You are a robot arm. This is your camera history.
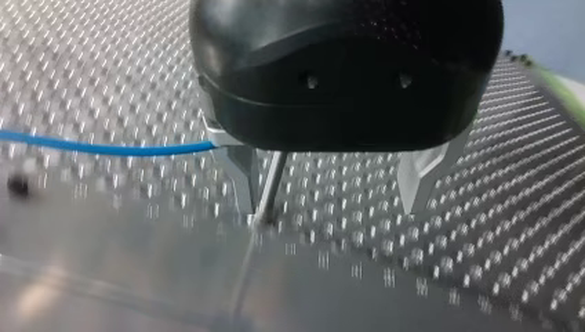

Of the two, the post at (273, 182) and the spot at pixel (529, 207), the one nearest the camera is the post at (273, 182).
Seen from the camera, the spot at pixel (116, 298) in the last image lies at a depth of 19 centimetres.
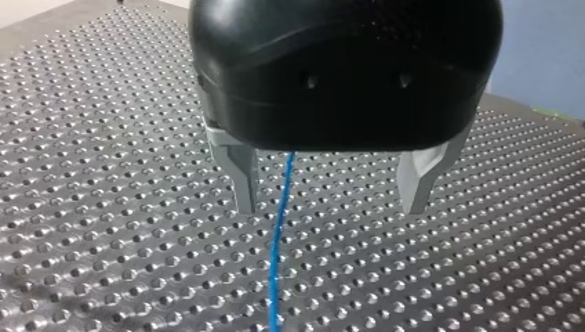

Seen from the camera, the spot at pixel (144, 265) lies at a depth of 28 centimetres.
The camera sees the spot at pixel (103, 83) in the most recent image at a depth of 45 centimetres.
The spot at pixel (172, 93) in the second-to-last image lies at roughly 34 centimetres from the camera.
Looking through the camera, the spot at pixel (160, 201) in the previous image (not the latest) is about 24 centimetres away.
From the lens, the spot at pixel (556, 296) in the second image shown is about 34 centimetres away.
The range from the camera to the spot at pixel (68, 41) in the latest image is 51 centimetres.
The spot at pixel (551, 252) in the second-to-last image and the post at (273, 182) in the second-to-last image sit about 22 centimetres from each other.
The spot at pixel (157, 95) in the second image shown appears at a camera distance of 45 centimetres.
